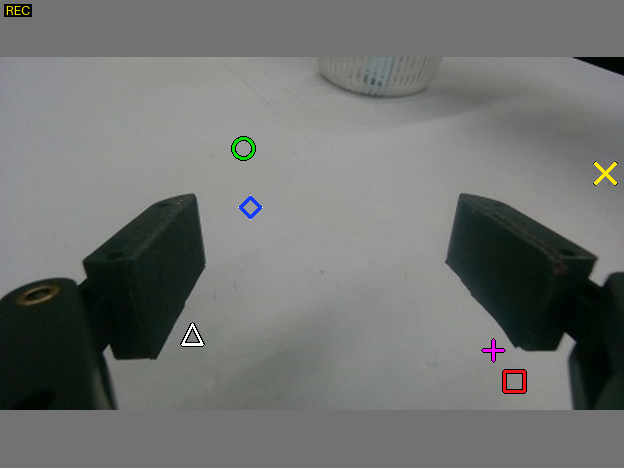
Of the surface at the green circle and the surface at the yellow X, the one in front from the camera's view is the surface at the green circle.
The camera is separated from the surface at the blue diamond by 183 mm.
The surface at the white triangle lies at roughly 128 mm from the camera.
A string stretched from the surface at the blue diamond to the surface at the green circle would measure 60 mm.
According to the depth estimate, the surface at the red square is 131 mm from the camera.
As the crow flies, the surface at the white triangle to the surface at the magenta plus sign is 130 mm.
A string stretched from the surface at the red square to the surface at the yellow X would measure 233 mm.
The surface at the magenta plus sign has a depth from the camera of 140 mm.
